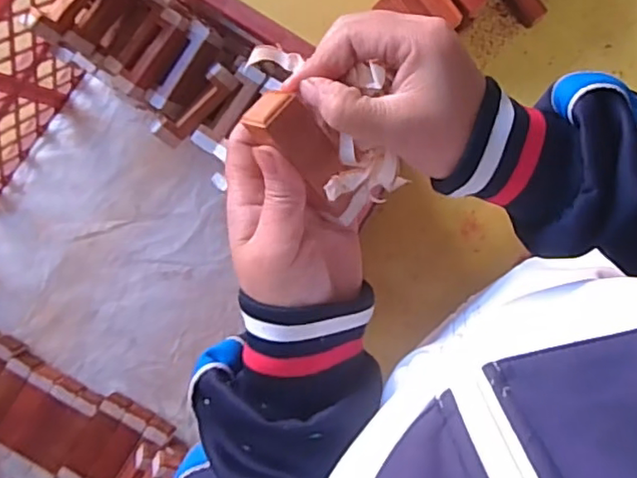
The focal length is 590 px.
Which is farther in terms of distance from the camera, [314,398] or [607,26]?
[607,26]

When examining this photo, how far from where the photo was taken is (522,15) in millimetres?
555

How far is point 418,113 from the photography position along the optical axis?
0.847 ft

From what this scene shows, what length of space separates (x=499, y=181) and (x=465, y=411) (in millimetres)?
103

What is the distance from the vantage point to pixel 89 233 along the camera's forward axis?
61.3 cm

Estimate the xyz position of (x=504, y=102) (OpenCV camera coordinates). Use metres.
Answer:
(0.091, -0.066, 0.271)

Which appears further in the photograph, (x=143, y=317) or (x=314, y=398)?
(x=143, y=317)

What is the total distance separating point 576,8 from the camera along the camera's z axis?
54.9 centimetres

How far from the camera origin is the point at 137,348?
2.002 ft

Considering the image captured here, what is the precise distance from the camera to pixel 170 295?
60.9cm

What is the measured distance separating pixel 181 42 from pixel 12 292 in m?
0.30

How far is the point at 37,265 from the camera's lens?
2.014 ft

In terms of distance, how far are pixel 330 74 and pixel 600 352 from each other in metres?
0.17

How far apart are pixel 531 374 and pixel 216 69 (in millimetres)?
354

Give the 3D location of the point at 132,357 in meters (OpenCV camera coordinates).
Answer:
(-0.165, 0.103, 0.610)

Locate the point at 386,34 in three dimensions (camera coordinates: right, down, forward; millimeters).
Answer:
(31, -93, 257)

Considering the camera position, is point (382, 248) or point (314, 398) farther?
point (382, 248)

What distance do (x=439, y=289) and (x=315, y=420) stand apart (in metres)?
0.32

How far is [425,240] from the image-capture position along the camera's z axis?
0.58m

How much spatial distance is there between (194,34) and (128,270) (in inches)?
9.45

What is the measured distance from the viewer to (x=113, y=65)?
0.51 meters
